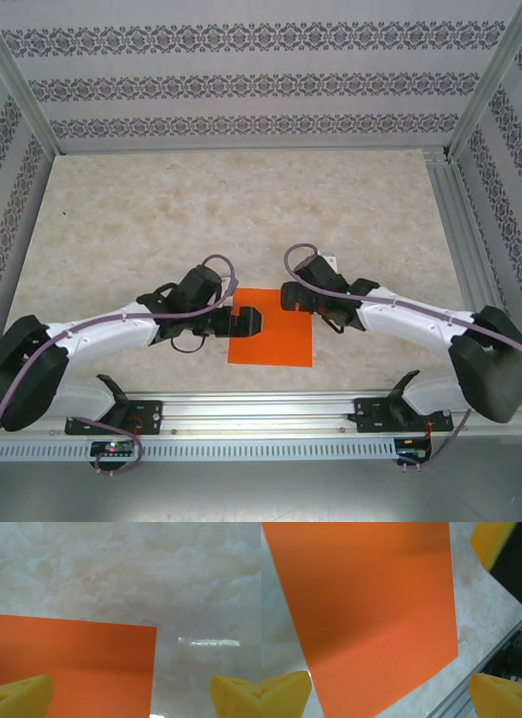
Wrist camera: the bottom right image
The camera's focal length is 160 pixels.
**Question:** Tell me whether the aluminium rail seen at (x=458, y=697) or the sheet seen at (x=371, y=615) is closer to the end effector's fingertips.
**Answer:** The closer one is the sheet.

